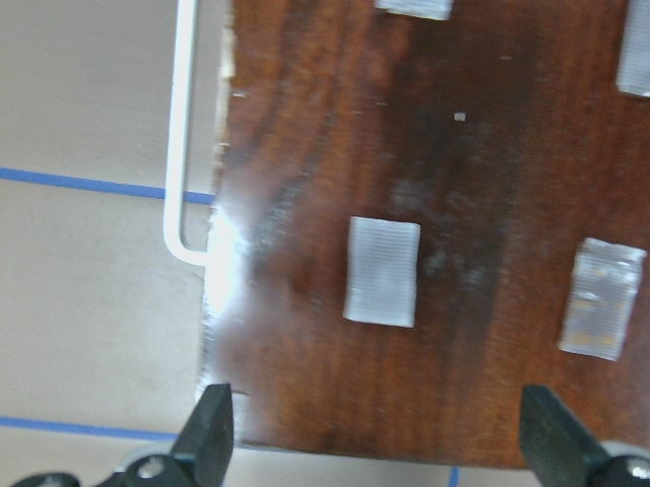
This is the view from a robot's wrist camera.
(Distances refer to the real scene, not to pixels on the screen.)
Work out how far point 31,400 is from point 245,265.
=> That's roughly 34.8 centimeters.
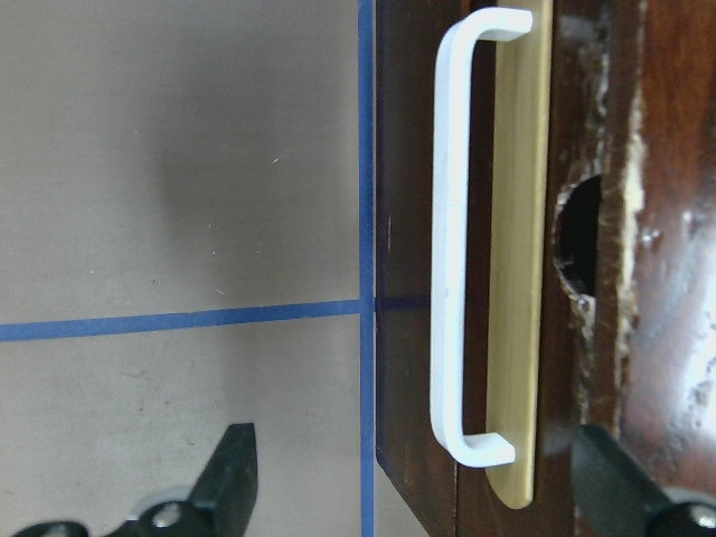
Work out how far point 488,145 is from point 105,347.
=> That's roughly 24.0 centimeters.
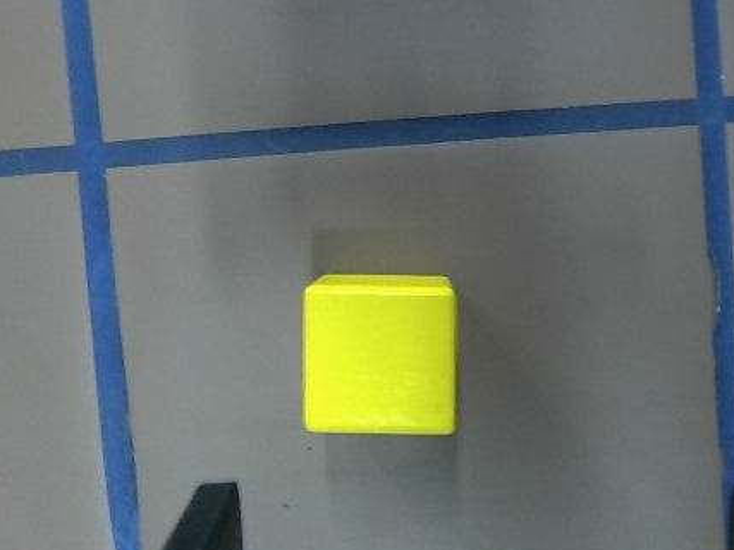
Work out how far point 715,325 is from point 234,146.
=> That's roughly 19.4 centimeters.
